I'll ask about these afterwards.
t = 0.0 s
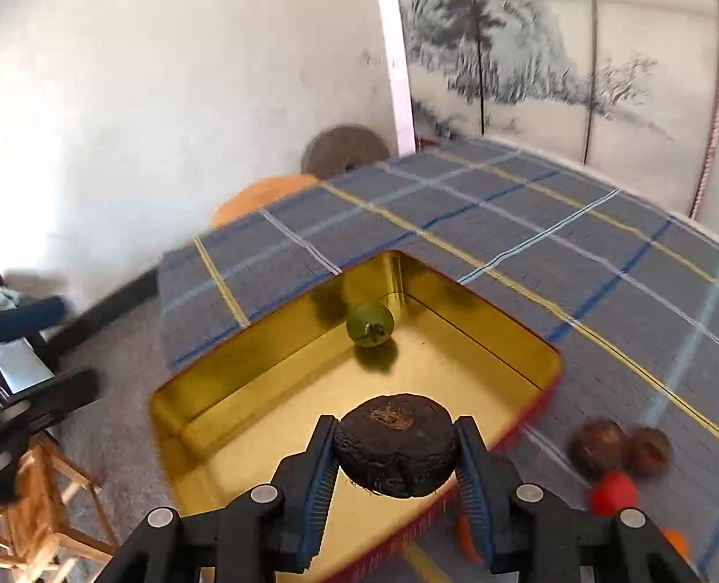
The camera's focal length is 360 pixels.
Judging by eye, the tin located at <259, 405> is 25.8 centimeters from the camera.
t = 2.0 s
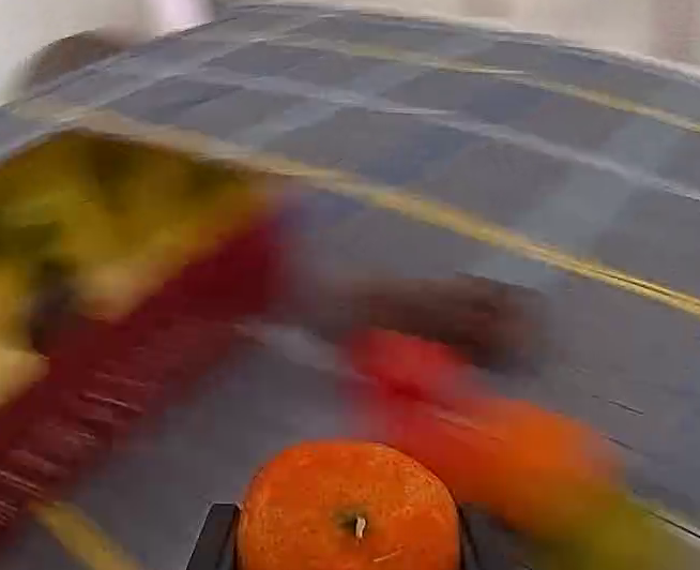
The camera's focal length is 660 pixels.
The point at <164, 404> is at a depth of 22.6 centimeters.
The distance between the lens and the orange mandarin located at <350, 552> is 8.9 centimeters.
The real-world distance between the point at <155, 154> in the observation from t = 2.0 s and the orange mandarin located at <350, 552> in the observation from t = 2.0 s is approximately 24.8 centimeters.
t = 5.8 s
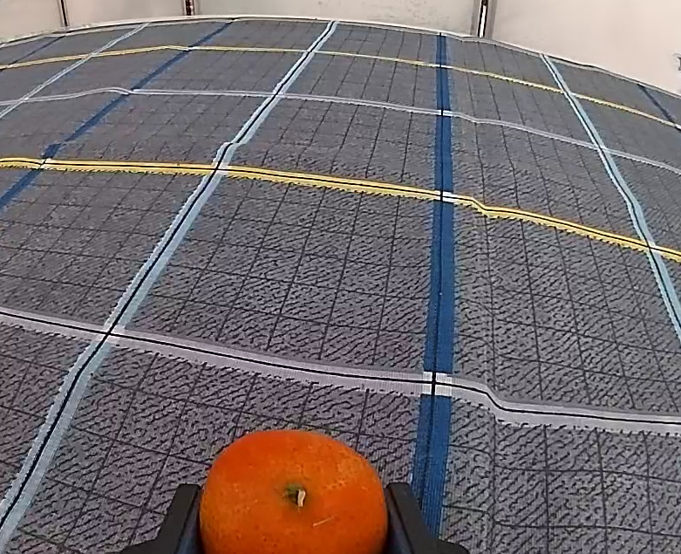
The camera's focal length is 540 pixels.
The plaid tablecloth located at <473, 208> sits 23.0 centimeters from the camera.
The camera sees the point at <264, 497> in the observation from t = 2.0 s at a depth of 9.8 centimeters.
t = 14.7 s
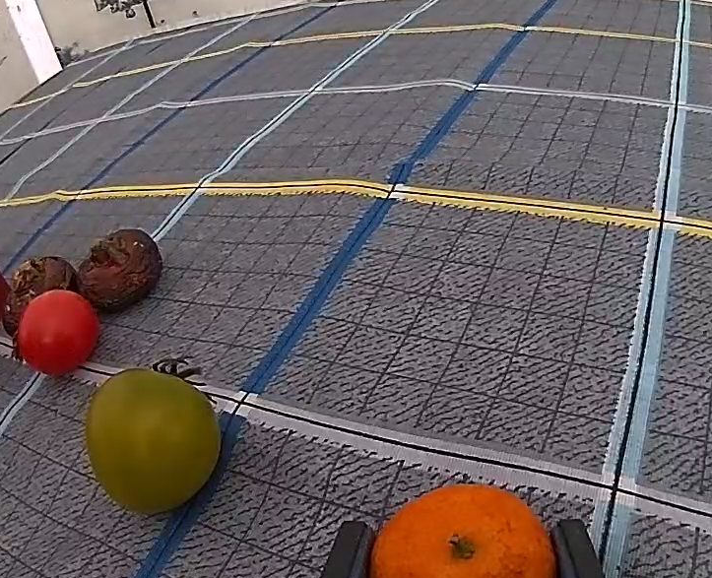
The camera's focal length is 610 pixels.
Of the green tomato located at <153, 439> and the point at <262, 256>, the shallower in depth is the green tomato located at <153, 439>.
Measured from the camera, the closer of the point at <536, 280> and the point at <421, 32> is the point at <536, 280>.
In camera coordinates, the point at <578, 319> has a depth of 16.3 centimeters.
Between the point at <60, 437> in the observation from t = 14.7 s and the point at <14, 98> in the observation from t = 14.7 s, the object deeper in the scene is the point at <14, 98> in the observation from t = 14.7 s.
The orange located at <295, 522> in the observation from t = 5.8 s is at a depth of 8.7 centimeters.
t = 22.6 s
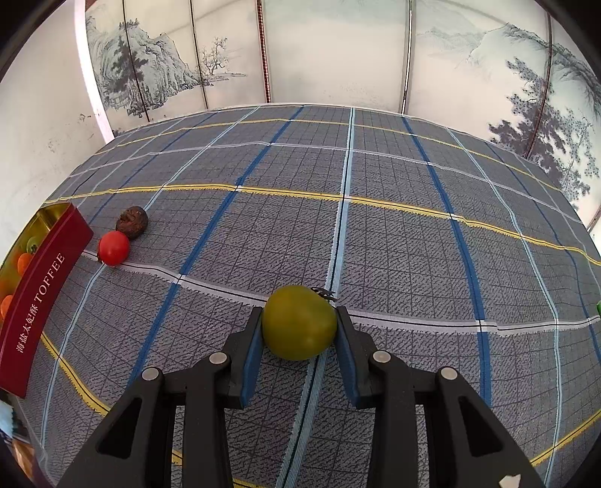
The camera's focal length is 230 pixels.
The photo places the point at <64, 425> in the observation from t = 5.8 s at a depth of 13.3 centimeters.
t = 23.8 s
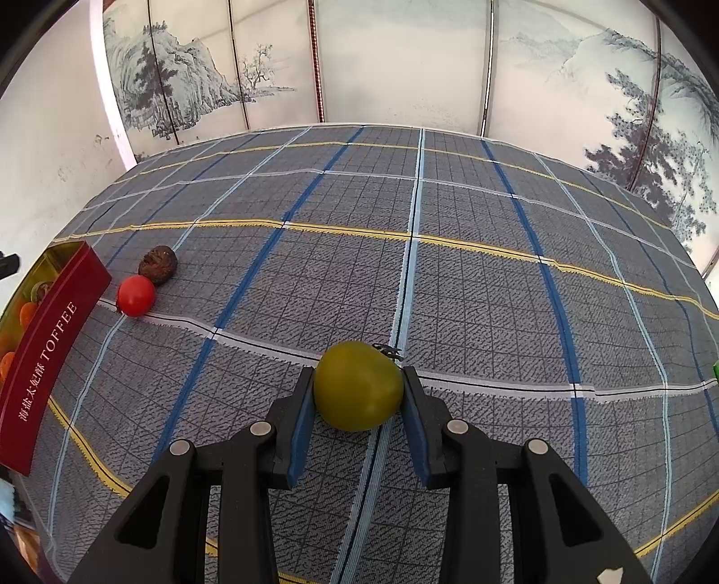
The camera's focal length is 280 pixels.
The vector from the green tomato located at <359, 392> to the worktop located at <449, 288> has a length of 9.9 centimeters.
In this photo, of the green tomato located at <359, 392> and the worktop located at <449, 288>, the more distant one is the worktop.
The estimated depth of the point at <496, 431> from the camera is 10.6 centimeters.
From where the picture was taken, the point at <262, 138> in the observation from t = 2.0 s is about 40.9 centimeters away.
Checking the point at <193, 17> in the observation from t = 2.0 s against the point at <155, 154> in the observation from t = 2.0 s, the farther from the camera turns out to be the point at <193, 17> in the observation from t = 2.0 s.
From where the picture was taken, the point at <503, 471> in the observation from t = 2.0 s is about 16.2 centimeters away.
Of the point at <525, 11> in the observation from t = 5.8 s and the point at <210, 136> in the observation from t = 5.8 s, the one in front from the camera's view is the point at <210, 136> in the observation from t = 5.8 s.
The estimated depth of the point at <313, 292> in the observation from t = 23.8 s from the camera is 16.5 centimeters.
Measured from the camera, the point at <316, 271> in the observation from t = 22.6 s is 14.8 centimeters away.
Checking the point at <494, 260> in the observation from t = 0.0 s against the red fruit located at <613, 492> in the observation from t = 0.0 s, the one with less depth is the red fruit located at <613, 492> in the observation from t = 0.0 s.
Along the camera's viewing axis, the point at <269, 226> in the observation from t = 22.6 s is 17.7 centimeters out.
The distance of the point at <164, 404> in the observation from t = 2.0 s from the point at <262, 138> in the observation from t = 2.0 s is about 22.8 centimeters.
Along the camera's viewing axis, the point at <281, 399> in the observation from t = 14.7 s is 16.8 centimeters out.
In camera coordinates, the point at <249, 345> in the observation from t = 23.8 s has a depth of 14.2 centimeters.
